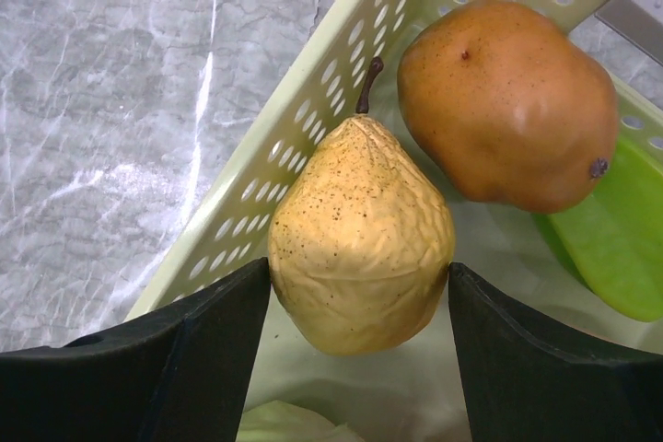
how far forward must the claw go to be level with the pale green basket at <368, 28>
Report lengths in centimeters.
5.3
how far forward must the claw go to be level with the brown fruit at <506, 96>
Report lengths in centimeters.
2.6
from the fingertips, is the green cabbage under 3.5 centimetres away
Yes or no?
No
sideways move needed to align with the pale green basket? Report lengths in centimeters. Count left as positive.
-0.5
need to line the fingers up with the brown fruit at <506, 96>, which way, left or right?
right
